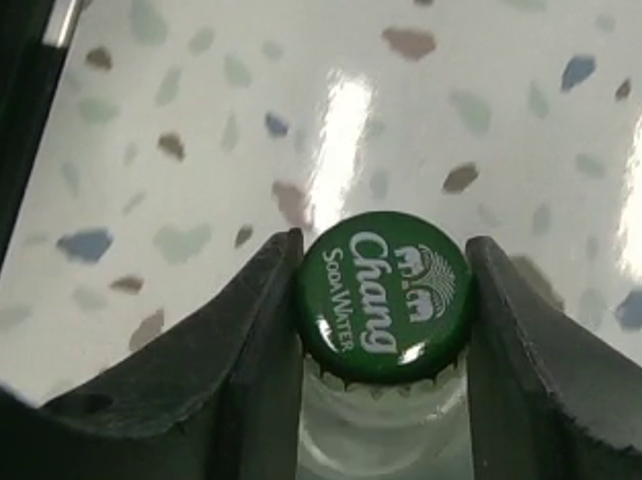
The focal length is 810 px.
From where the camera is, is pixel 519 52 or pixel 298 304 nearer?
pixel 298 304

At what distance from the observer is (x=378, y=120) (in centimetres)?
29.7

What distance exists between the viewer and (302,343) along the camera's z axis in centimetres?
9.5

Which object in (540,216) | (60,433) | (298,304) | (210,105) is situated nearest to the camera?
(60,433)

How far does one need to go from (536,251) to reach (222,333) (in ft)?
0.663

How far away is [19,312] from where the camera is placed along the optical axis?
0.317m

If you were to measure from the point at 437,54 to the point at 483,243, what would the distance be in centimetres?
17.4

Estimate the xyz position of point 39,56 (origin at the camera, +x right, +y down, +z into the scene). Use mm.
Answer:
(-111, -73, 324)

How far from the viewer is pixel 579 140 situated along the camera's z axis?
28.1cm

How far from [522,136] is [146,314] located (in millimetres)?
152

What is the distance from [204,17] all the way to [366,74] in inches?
2.75

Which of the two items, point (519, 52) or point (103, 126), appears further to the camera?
point (103, 126)

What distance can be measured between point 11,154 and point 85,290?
6.1 cm

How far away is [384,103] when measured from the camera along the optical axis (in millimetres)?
297

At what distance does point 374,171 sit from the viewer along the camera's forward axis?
295 millimetres

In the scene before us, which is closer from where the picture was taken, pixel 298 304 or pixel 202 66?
pixel 298 304

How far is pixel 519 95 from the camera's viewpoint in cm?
28.7

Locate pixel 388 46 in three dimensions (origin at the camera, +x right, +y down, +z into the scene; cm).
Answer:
(2.6, -7.3, 29.9)

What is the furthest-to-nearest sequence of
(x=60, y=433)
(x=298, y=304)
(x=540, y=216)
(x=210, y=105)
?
(x=210, y=105)
(x=540, y=216)
(x=298, y=304)
(x=60, y=433)

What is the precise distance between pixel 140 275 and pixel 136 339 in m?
0.023

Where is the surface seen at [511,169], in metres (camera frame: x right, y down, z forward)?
(0.069, -0.025, 0.285)

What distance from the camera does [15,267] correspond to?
320 mm

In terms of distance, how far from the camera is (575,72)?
28.4cm
